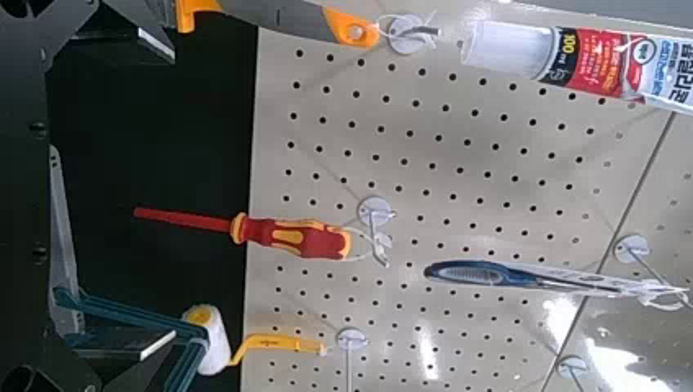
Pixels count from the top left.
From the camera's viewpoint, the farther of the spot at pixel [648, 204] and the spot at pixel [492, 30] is the spot at pixel [648, 204].
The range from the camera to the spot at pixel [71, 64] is 34.7 centimeters.
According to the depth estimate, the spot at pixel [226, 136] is 37.1 centimeters from the camera.
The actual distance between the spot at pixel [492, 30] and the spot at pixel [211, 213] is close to 32.8 centimeters.
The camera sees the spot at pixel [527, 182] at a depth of 36.5 centimeters.
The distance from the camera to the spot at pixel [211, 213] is 40.2 centimeters.
